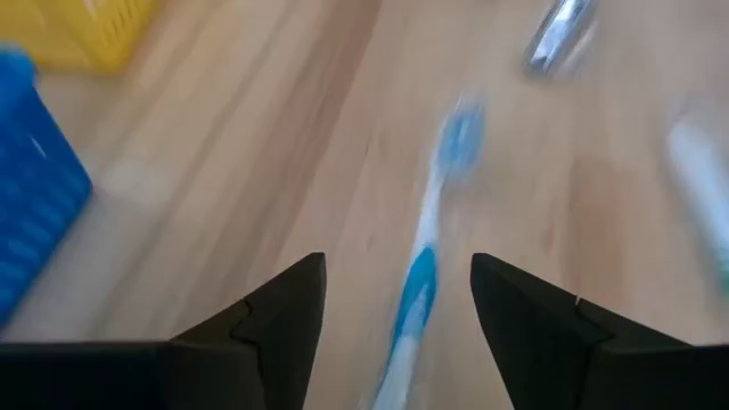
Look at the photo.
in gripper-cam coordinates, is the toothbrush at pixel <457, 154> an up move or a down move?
Up.
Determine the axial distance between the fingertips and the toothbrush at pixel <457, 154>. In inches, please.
About 2.6 inches.
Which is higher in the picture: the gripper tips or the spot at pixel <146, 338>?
The gripper tips.
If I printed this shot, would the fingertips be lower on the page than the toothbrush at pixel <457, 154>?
Yes.
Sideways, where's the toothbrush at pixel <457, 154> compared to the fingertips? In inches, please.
1.2 inches right.
